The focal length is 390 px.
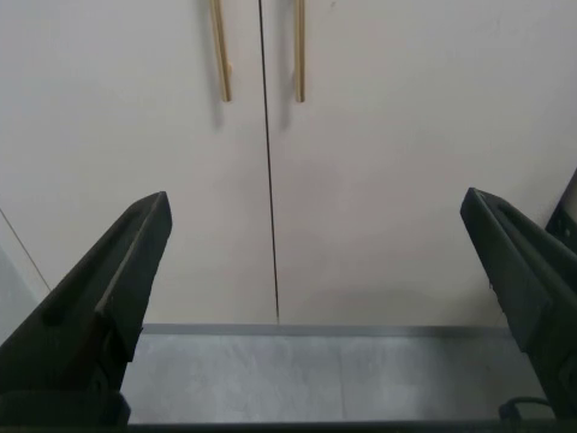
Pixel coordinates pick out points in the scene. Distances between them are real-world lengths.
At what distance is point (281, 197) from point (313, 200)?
4.5cm

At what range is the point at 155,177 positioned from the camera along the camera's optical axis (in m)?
0.536

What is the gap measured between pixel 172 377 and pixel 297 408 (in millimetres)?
275

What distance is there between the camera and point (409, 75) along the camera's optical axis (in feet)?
1.443

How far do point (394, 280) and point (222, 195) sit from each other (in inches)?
13.40

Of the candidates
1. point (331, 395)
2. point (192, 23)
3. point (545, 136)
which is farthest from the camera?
point (331, 395)

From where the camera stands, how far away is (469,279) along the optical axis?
68.1 cm

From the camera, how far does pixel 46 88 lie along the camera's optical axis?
0.451 m

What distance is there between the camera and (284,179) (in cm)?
53.9

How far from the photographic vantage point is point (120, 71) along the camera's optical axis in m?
0.439

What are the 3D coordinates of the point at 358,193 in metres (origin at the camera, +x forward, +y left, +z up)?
(0.553, -0.101, 0.033)

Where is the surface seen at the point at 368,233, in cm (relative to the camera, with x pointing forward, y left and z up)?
(60.7, -12.6, -2.7)

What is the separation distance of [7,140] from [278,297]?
47.8 centimetres

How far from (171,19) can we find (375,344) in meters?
0.749

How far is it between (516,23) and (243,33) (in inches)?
11.30

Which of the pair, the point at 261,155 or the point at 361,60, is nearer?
the point at 361,60

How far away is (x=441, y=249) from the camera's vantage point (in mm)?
628

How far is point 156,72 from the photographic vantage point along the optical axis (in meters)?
0.440

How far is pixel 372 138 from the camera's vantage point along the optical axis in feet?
1.624

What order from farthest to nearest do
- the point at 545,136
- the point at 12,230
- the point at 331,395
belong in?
the point at 331,395 → the point at 12,230 → the point at 545,136

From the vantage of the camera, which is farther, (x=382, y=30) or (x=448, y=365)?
(x=448, y=365)

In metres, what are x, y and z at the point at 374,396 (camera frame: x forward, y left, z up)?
(0.780, -0.176, -0.366)

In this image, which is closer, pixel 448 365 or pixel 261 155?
pixel 261 155
